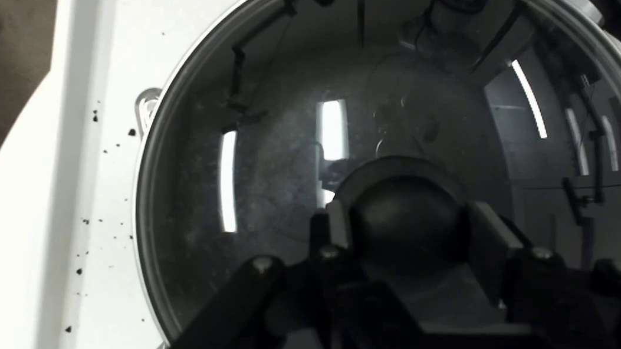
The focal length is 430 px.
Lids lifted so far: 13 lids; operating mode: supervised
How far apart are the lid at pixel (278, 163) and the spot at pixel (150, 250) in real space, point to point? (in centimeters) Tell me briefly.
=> Around 7.6 centimeters.
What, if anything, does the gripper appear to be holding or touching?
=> The gripper's fingers are positioned around the black knob of the lid and appear to be holding it.
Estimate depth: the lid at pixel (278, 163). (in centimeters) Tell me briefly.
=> Estimated at 20.9 centimeters.
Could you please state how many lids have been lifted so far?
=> So far, 13 lids have been lifted.
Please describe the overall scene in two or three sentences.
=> A round, dark, glossy lid with a metallic rim and a black knob dominates the view, and bright overhead lights are reflected in its surface. It lies over a white surface on which small dark crumbs or specks are scattered. Dark gripper parts are visible at the bottom of the image.
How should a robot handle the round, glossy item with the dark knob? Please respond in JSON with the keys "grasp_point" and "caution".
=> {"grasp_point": "the dark knob at the centre", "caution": "Grip firmly, move slowly and avoid knocking the rim, as the glossy surface may be breakable."}
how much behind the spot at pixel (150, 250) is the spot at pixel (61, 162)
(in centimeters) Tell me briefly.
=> 11.5 centimeters, approximately.
